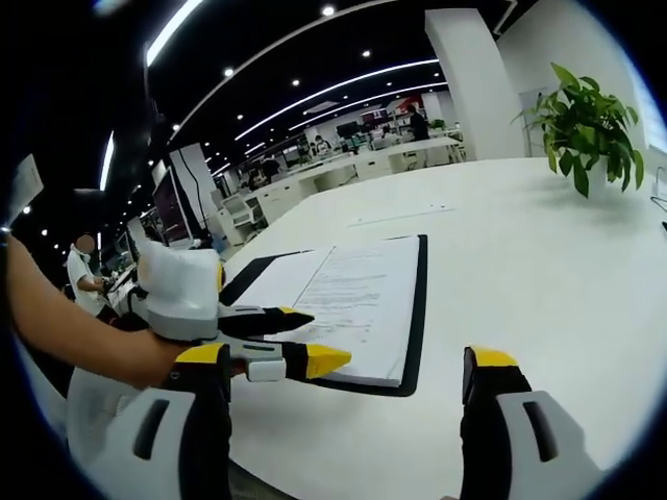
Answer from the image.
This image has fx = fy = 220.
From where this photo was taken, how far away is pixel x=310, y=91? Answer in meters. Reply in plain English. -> Measured from the camera, pixel x=310, y=91 is 4.14 m away.
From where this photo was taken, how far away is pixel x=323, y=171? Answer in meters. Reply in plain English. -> Measured from the camera, pixel x=323, y=171 is 2.63 m away.
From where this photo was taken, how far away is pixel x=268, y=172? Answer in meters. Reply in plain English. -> Measured from the camera, pixel x=268, y=172 is 4.73 m away.
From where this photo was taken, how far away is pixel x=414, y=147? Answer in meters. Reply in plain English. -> Measured from the camera, pixel x=414, y=147 is 2.32 m away.
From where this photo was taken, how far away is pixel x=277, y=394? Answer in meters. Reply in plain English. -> Measured from the camera, pixel x=277, y=394 is 0.21 m away.
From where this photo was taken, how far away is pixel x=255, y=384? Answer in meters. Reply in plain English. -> Measured from the camera, pixel x=255, y=384 is 0.23 m away.
